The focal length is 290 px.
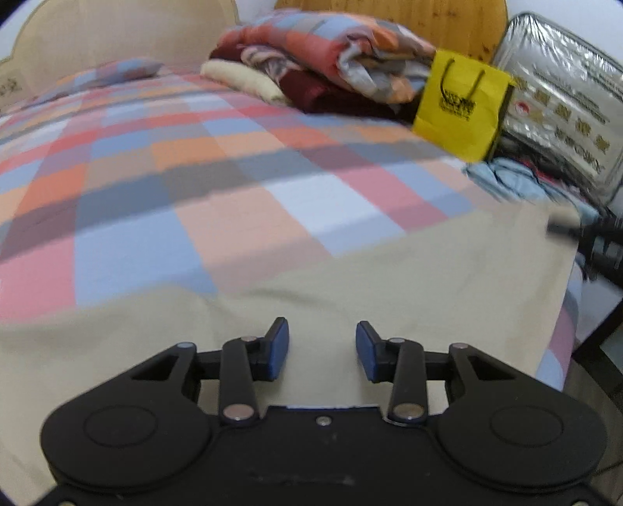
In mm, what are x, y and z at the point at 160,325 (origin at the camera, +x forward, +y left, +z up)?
(144, 91, -43)

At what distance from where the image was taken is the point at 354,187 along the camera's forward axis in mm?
351

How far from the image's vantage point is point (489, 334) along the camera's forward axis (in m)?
0.174

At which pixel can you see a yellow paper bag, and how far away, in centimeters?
(463,105), 58.4 centimeters

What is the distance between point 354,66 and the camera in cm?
56.0

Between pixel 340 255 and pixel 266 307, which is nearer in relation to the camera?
pixel 266 307

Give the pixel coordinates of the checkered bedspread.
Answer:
[194,156]

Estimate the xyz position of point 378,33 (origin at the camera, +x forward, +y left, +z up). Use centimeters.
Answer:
(52.6, -13.9, 51.5)

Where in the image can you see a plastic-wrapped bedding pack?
(560, 109)

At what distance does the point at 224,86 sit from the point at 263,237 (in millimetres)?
849

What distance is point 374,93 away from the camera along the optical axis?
2.083 ft

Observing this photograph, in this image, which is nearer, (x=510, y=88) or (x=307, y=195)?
(x=307, y=195)

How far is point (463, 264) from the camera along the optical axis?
0.769ft

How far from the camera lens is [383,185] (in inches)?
14.71

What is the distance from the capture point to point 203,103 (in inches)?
23.23

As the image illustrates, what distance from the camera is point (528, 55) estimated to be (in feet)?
1.689

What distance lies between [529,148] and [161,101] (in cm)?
99.6

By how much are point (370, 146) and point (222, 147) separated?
0.884ft

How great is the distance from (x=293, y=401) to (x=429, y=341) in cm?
9.3
